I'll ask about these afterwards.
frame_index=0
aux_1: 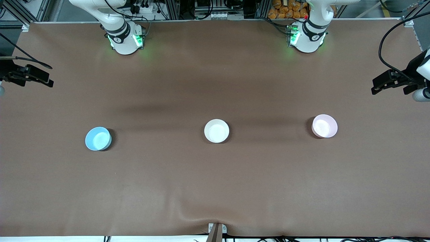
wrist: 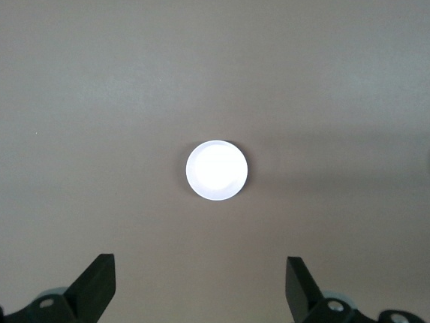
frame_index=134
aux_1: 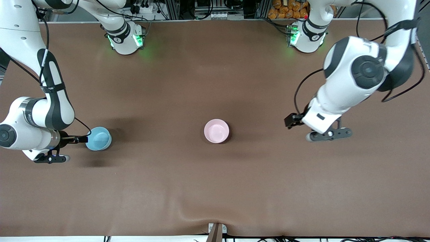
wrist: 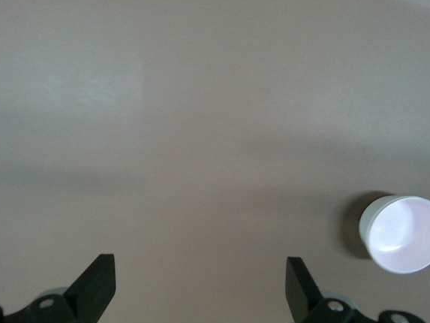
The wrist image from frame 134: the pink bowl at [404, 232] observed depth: 45.6 cm
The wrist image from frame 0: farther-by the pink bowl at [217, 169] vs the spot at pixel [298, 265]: 46.0 cm
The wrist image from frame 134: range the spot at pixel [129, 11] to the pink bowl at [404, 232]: 53.9 cm
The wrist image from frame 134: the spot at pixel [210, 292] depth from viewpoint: 48.3 cm
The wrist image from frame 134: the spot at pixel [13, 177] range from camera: 45.2 cm
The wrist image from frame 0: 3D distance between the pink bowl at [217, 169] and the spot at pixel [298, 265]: 46.3 cm
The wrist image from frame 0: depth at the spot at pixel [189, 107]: 58.9 cm
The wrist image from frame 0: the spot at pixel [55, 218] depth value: 63.9 cm
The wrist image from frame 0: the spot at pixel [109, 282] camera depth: 14.8 cm
